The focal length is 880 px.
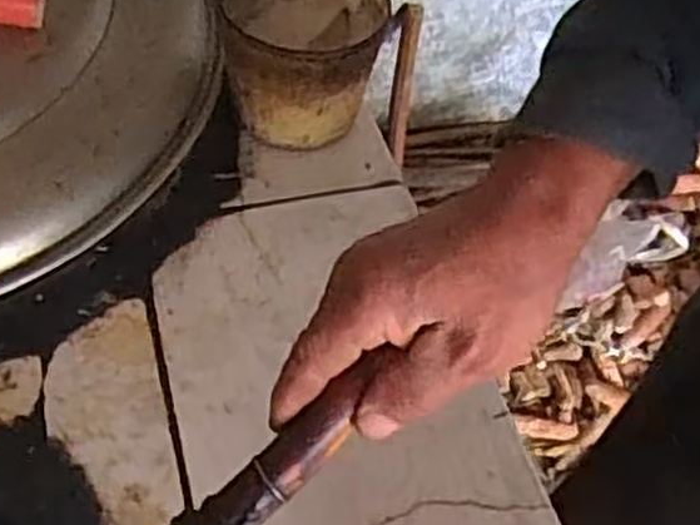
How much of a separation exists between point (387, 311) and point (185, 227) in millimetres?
287

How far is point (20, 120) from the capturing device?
1.911ft

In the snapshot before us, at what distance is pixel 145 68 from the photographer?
657 millimetres

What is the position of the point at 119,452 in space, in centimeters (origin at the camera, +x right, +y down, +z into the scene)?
(-13.7, 11.2, 52.0)

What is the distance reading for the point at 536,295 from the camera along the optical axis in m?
0.389

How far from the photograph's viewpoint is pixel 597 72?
41.2 cm

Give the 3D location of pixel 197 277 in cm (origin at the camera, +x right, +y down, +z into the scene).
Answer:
(-10.6, 1.0, 60.2)

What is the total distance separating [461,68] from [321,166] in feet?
3.051

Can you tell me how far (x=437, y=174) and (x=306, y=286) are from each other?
97.4 cm

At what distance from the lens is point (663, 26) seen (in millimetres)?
447

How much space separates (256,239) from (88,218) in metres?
0.121

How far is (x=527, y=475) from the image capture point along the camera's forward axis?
1.782 ft

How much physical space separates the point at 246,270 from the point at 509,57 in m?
1.071

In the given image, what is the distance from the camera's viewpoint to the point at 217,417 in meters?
0.541

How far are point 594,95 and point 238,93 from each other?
1.078 ft

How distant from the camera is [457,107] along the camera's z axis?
1616 mm

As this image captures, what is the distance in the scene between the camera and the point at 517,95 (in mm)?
1632

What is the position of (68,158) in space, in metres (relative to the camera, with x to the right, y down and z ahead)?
(-0.194, -0.071, 0.583)
